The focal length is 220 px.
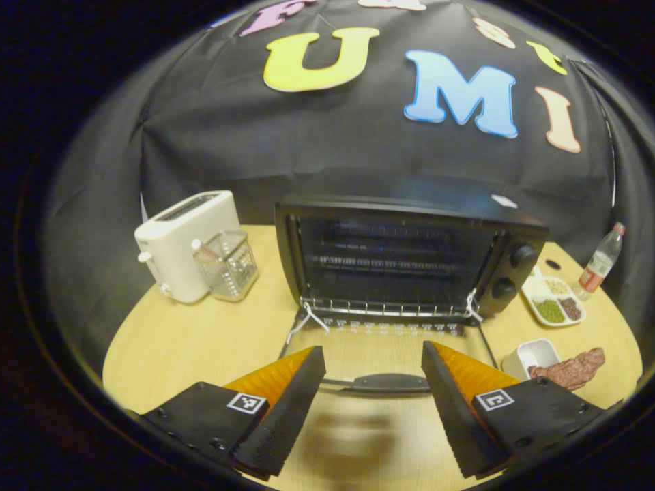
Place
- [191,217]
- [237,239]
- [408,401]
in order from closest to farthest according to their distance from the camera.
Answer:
[408,401] < [191,217] < [237,239]

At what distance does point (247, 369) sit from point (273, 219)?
0.488 meters

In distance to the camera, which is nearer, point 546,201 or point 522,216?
point 522,216

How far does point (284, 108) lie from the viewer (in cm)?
47.1

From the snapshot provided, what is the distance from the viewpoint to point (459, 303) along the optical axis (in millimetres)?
275

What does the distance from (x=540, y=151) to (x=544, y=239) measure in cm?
52.8

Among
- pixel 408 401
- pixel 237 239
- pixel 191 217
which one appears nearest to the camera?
pixel 408 401

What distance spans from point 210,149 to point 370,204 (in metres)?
0.598

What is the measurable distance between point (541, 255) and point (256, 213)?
2.858 ft

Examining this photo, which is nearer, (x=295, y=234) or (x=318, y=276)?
(x=295, y=234)

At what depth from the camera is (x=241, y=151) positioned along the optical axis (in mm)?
544

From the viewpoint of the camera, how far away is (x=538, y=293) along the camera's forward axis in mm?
275

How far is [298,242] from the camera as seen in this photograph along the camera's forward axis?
274mm

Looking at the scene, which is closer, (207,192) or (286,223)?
(286,223)

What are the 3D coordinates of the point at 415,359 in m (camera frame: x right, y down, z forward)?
(0.111, 0.176, 0.239)

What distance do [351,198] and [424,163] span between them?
38.9 centimetres

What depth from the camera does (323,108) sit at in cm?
46.5

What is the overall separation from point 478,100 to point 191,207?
787mm

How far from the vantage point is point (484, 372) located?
0.243 feet

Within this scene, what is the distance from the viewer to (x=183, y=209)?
395 mm

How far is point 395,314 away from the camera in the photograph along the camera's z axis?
0.293 meters

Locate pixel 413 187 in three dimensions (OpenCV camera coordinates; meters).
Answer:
(0.124, -0.098, 0.292)

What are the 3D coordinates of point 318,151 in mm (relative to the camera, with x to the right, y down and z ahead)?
(-34, -279, 529)
